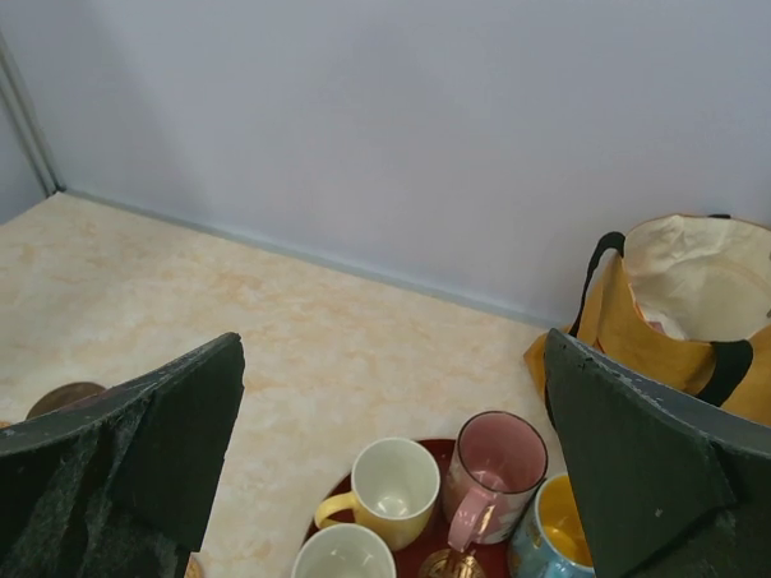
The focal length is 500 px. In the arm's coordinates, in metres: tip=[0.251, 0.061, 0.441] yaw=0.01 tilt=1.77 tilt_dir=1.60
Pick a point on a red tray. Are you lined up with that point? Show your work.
Red tray: pixel (426, 555)
Going straight down, the gripper lands: below the image
Error right in the image ≈ 0.064 m
Error up in the image ≈ 0.111 m
Image right, in the arm's axes = (cos(yaw), sin(yaw)) = (cos(0.01), sin(0.01)) = (1.000, 0.010)
Image up, in the arm's axes = (-sin(yaw), cos(yaw)) = (-0.010, 1.000)
Move = error right × image right + error up × image up = 0.064 × (1.000, 0.010) + 0.111 × (-0.010, 1.000) = (0.063, 0.112) m
Target = tip + move = (0.251, 0.061) + (0.063, 0.112) = (0.314, 0.173) m
Distance to move = √(0.063² + 0.112²) = 0.129 m
Lined up (within 0.02 m)? 0.129 ≥ 0.02, so no
